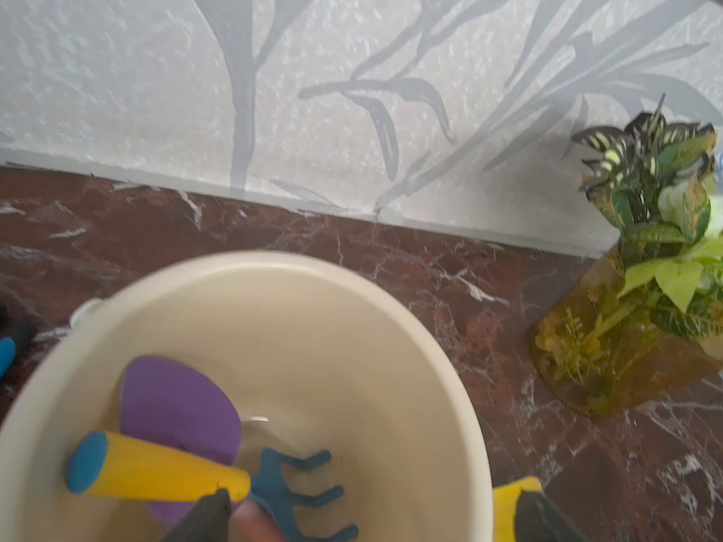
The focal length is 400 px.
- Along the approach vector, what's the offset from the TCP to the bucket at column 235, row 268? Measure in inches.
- Approximately 5.7 inches.
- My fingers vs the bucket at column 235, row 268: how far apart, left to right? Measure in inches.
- Looks like 3.0 inches to the left.
